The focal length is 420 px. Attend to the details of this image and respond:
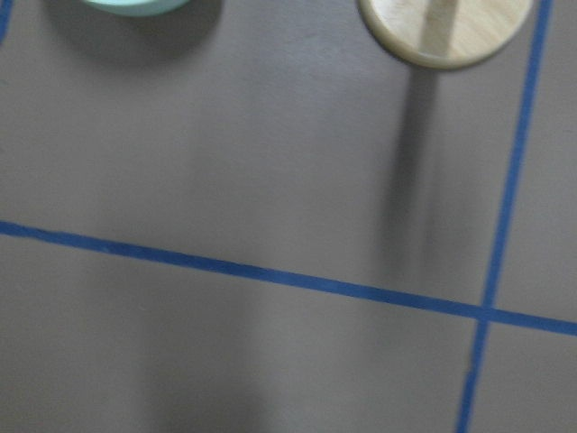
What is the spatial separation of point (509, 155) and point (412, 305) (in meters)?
0.140

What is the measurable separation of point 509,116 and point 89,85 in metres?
0.324

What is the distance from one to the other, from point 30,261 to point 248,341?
176 millimetres

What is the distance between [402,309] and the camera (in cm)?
32.4

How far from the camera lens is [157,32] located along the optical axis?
316 millimetres

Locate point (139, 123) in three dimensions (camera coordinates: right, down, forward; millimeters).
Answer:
(-114, -70, 317)

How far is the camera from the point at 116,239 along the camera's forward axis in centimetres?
31.7

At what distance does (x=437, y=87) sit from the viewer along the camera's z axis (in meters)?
0.324

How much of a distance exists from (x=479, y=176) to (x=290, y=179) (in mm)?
147

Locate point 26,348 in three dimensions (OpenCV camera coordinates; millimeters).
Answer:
(-199, 101, 315)

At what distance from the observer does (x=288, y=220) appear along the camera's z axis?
321mm

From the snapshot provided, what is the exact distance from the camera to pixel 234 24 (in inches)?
12.54

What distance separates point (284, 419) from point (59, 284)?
0.200 metres

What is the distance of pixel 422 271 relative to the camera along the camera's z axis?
324 mm

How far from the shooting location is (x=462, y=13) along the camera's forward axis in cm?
31.7

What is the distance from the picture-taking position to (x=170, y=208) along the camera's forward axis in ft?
1.044

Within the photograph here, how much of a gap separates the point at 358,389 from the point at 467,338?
0.094 metres

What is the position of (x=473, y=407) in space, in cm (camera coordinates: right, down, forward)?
(14.4, 15.0, 32.6)
